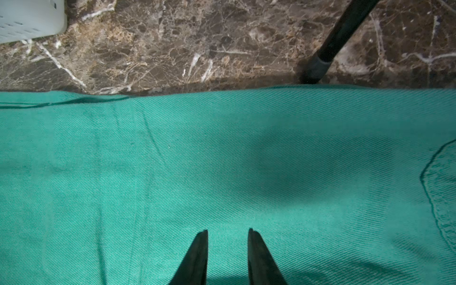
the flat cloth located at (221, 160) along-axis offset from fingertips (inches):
3
